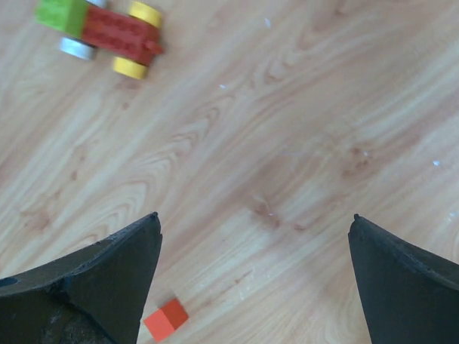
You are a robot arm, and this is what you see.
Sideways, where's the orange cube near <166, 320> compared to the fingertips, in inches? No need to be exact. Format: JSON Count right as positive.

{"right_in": -3}

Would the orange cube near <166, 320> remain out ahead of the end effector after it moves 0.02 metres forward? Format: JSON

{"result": false}

